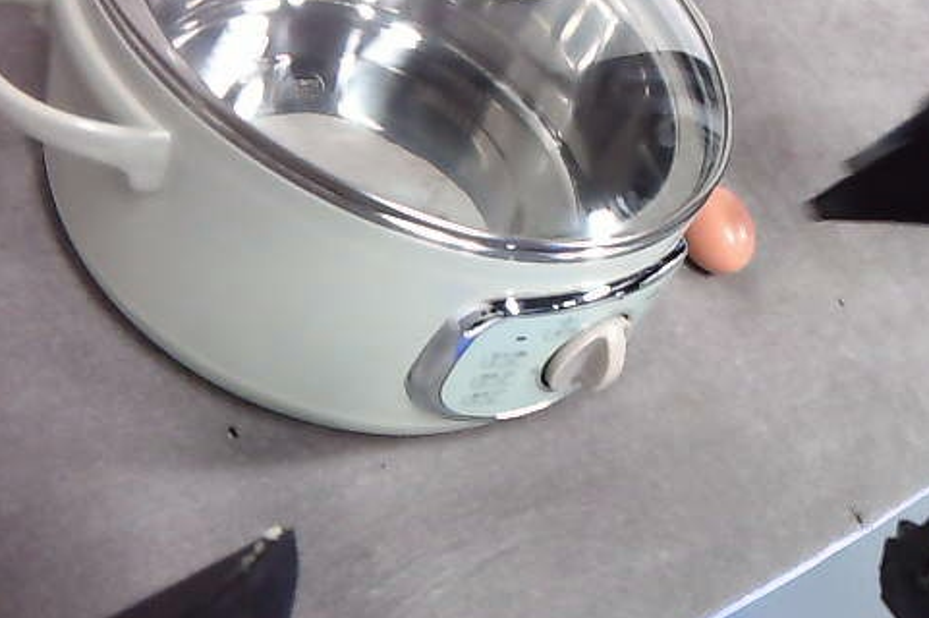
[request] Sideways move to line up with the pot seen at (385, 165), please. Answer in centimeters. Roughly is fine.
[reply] About 10 cm left.
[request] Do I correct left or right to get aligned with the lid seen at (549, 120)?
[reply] Looks like left.
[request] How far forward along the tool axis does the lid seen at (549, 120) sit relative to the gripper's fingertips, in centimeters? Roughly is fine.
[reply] Roughly 31 cm.
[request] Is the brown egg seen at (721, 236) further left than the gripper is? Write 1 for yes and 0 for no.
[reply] 0
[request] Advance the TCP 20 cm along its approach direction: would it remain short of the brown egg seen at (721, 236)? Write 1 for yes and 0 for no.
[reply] 1
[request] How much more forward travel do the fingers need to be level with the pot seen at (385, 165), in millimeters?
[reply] Looks like 322 mm.
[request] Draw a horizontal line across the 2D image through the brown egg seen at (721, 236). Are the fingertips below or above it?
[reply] The fingertips appear below the brown egg seen at (721, 236) in the 2D image.
